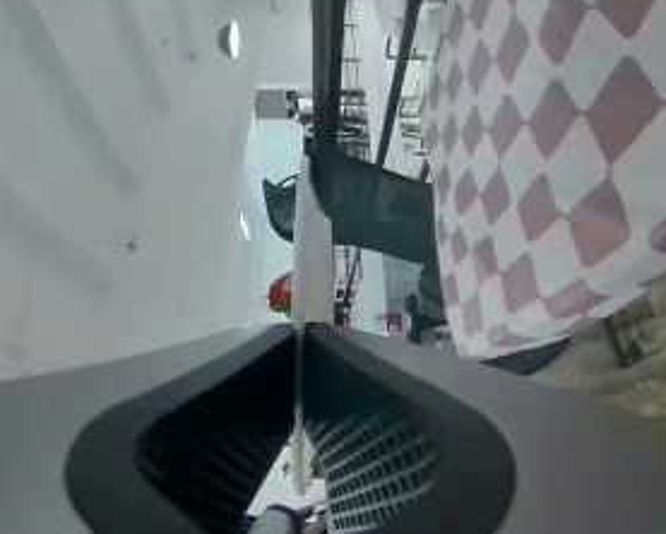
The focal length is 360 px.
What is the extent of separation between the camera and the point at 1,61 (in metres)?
2.068

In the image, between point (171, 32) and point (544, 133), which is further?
point (171, 32)

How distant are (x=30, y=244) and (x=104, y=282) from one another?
1199 millimetres

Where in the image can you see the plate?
(308, 234)

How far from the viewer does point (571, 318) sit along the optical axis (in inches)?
17.66

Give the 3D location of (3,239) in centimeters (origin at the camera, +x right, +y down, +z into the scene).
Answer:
(-284.4, -4.7, 252.4)

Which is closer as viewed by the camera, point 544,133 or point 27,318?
point 544,133

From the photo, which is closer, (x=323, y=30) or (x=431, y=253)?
(x=323, y=30)

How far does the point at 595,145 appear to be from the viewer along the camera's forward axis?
1.051 ft

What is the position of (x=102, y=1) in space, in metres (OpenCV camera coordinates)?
(-2.772, -2.963, 3.014)

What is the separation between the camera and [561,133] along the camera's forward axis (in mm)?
373

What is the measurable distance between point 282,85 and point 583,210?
22.694ft

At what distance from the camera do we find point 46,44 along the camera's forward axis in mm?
2516

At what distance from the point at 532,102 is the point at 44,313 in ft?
13.616

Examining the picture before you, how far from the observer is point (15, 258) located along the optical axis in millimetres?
2686

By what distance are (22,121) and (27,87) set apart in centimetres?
33.3

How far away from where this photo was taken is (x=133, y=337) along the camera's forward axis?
407.2 centimetres

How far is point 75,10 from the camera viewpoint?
105.98 inches
